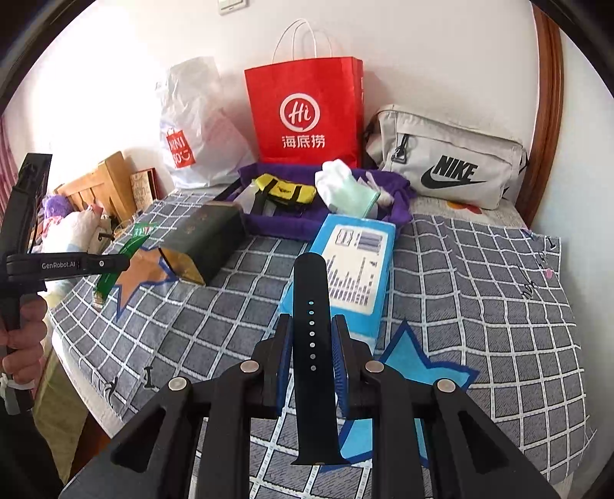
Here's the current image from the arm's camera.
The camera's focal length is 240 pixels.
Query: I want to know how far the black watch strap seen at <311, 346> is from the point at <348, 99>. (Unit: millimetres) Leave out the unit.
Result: 438
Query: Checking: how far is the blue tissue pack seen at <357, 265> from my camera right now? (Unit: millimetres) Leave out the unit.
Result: 232
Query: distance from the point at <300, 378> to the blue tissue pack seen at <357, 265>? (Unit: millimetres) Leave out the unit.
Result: 147
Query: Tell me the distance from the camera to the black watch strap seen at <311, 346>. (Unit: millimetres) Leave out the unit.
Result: 115
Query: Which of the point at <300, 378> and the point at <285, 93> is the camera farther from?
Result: point at <285, 93>
